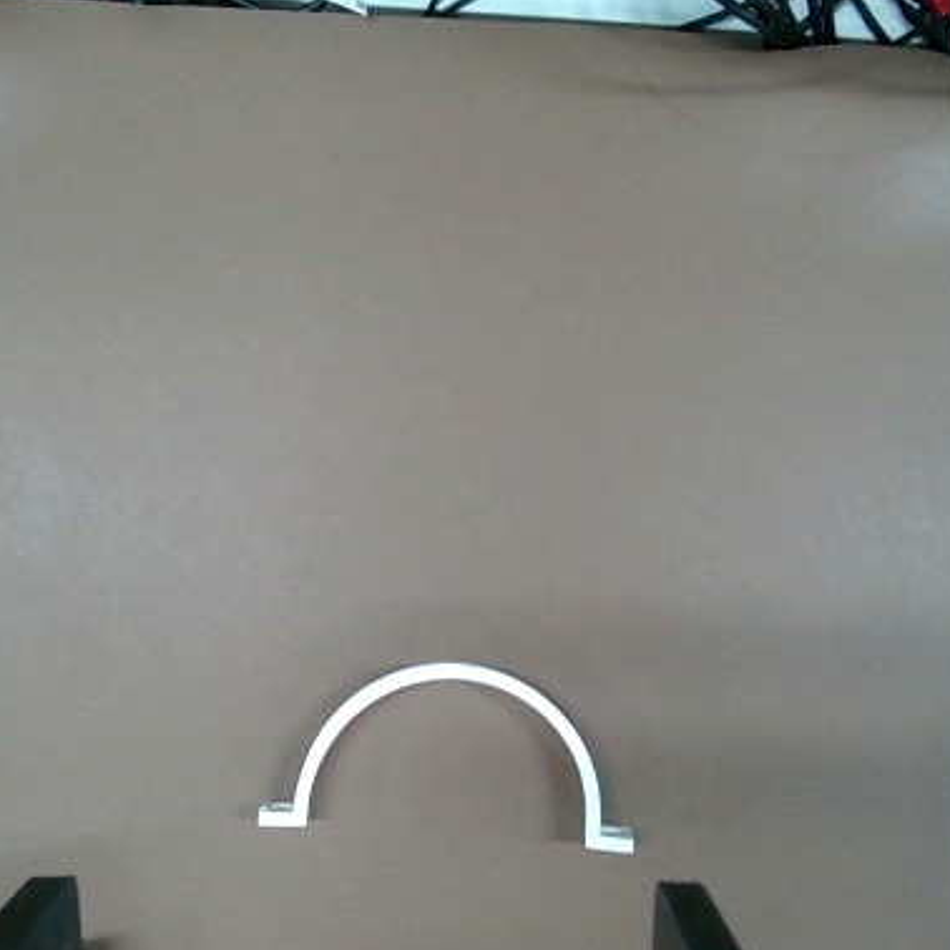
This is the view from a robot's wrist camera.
Input: How much further along its pointing direction must the tool tip go to reach the level of the white curved clamp @ column 606, row 838?
Output: 33.8cm
Input: Is the white curved clamp @ column 606, row 838 leftwards compared to the claw? Answer yes or no.
Output: no
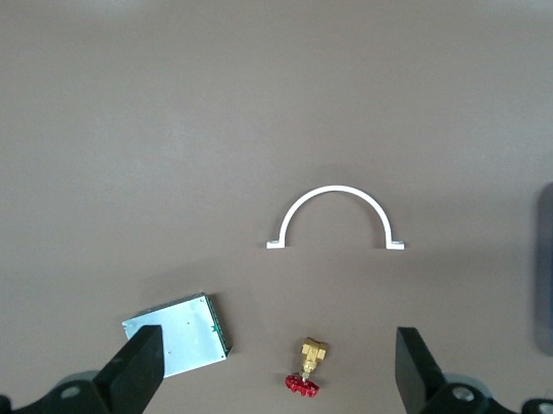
Input: How much further along its pointing direction must the tool tip go to reach the level of the white curved clamp @ column 274, row 245?
Output: 40.6cm
Input: Is the white curved clamp @ column 274, row 245 leftwards compared to the claw? Answer yes or no.
Output: yes
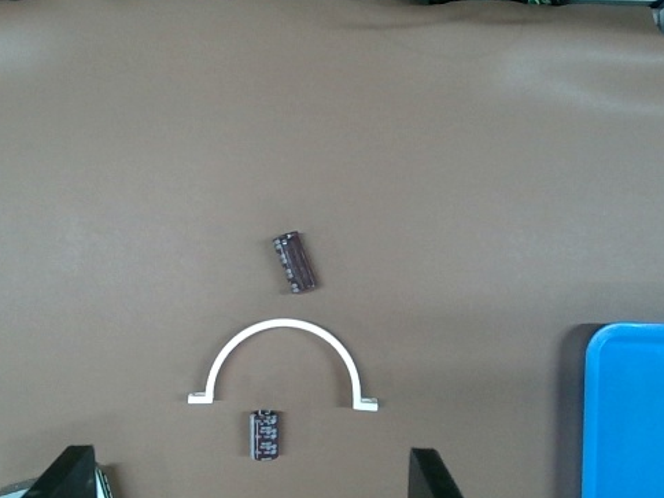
Input: How much further along its pointing direction must the tool tip go to reach the level of the white curved clamp @ column 203, row 397?
Output: 38.2cm
Input: Is the white curved clamp @ column 203, row 397 leftwards compared to the claw? Answer yes or no.
Output: yes
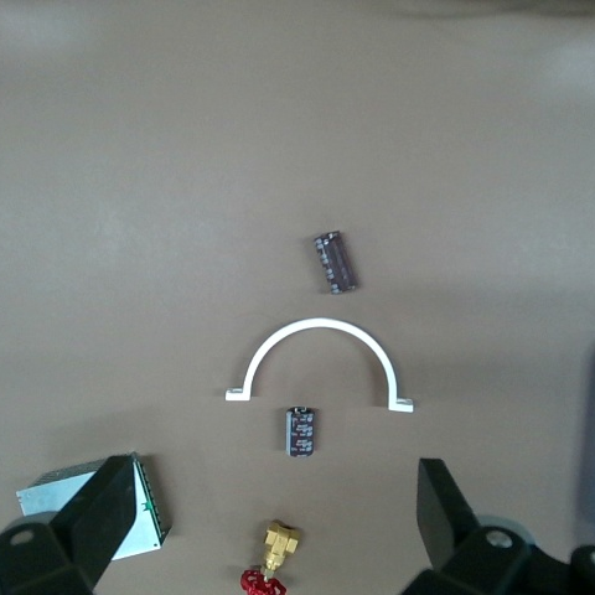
Input: How much further along its pointing direction must the tool tip go to reach the level of the white curved clamp @ column 397, row 403?
Output: 34.0cm
Input: Is the white curved clamp @ column 397, row 403 leftwards compared to the claw? Answer yes or no.
Output: no
